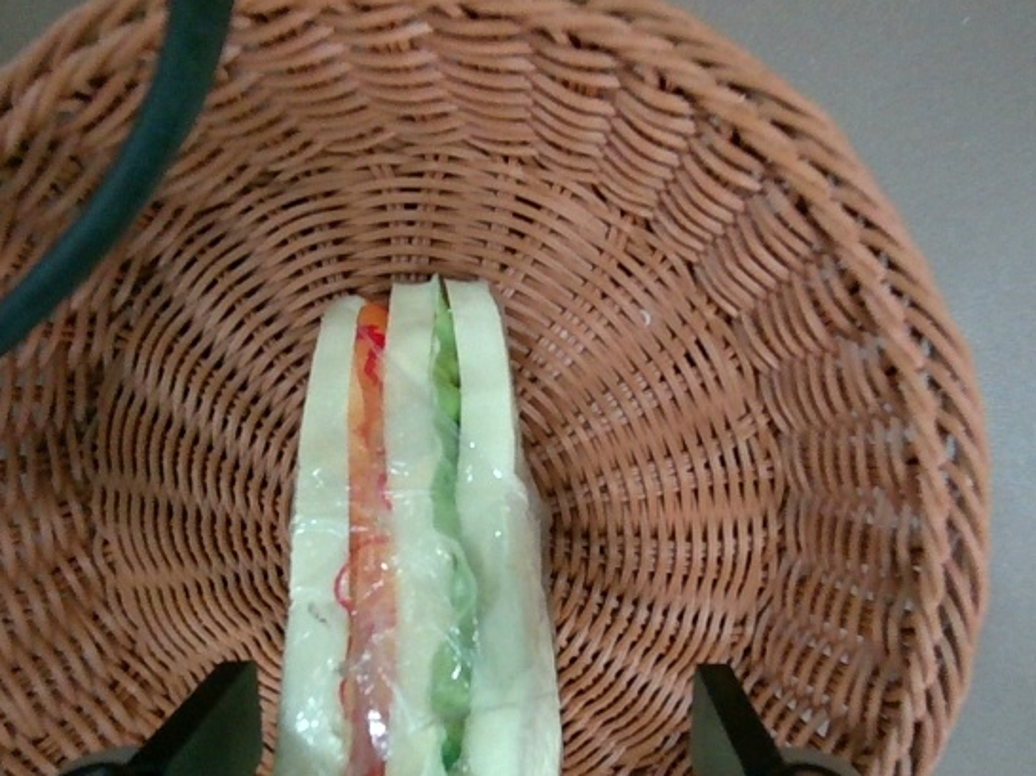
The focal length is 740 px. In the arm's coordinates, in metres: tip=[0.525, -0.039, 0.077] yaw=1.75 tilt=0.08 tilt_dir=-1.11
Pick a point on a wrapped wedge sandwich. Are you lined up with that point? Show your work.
Wrapped wedge sandwich: pixel (422, 619)
Going straight down, the gripper lands at: (481, 674)
Error right in the picture ≈ -0.011 m
Error up in the picture ≈ 0.016 m
Picture right, in the arm's axes = (cos(yaw), sin(yaw)) = (cos(1.75), sin(1.75)) = (-0.178, 0.984)
Picture up, in the arm's axes = (-sin(yaw), cos(yaw)) = (-0.984, -0.178)
Move = error right * picture right + error up * picture up = -0.011 * (-0.178, 0.984) + 0.016 * (-0.984, -0.178) = (-0.014, -0.014) m
Goal = tip + move = (0.525, -0.039) + (-0.014, -0.014) = (0.511, -0.053) m
Distance to move = sqrt((-0.014)^2 + (-0.014)^2) = 0.01980 m
Lined up (within 0.02 m)? 0.01980 < 0.02, so yes
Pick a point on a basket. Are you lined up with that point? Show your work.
Basket: pixel (740, 448)
Going straight down, the gripper lands at: (481, 674)
Error right in the picture ≈ 0.068 m
Error up in the picture ≈ 0.039 m
Picture right, in the arm's axes = (cos(yaw), sin(yaw)) = (cos(1.75), sin(1.75)) = (-0.178, 0.984)
Picture up, in the arm's axes = (-sin(yaw), cos(yaw)) = (-0.984, -0.178)
Move = error right * picture right + error up * picture up = 0.068 * (-0.178, 0.984) + 0.039 * (-0.984, -0.178) = (-0.050, 0.060) m
Goal = tip + move = (0.525, -0.039) + (-0.050, 0.060) = (0.475, 0.021) m
Distance to move = sqrt((-0.050)^2 + 0.060^2) = 0.078 m
Lined up (within 0.02 m)? 0.078 >= 0.02, so no
